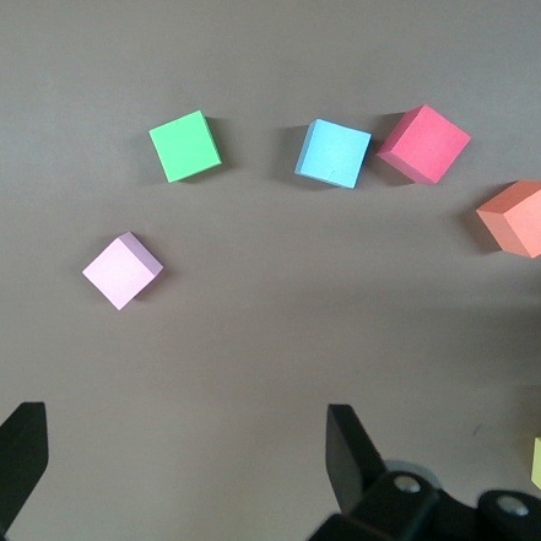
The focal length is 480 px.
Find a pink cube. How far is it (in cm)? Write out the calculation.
Position in the image: (426, 142)
Edge pixels: (403, 172), (443, 118)
Apparent span = √((443 - 403)² + (172 - 118)²) = 67 px
Physical span ≈ 6.8 cm
Depth = focal length × physical span / apparent span = 480 × 6.8 / 67 = 48.7 cm
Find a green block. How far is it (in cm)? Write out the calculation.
Position in the image: (183, 141)
Edge pixels: (175, 121), (195, 173)
Apparent span = √((195 - 175)² + (173 - 121)²) = 56 px
Physical span ≈ 6.0 cm
Depth = focal length × physical span / apparent span = 480 × 6.0 / 56 = 51.4 cm
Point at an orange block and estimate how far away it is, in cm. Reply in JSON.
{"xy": [529, 218], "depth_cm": 50.7}
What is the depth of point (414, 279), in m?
0.585
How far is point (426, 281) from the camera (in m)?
0.584
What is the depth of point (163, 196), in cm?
58.5
